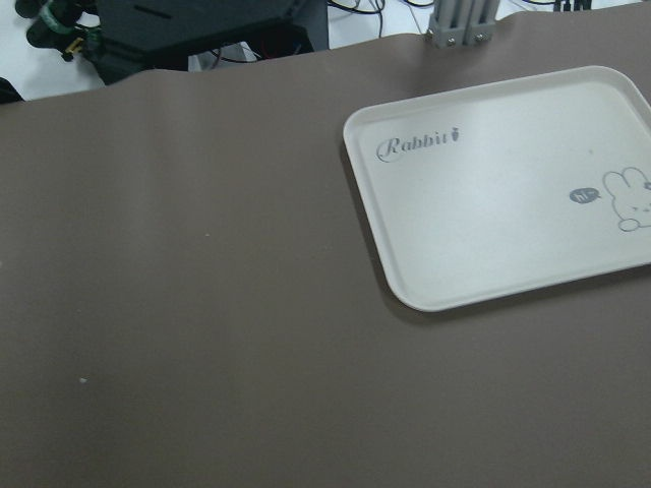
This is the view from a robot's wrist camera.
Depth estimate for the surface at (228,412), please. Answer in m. 0.365 meters
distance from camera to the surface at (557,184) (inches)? 17.5 inches
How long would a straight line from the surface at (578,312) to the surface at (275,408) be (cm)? 25.8 centimeters
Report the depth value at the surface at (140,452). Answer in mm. 354 millimeters
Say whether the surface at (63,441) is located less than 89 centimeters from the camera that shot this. yep
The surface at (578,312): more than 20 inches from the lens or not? nope
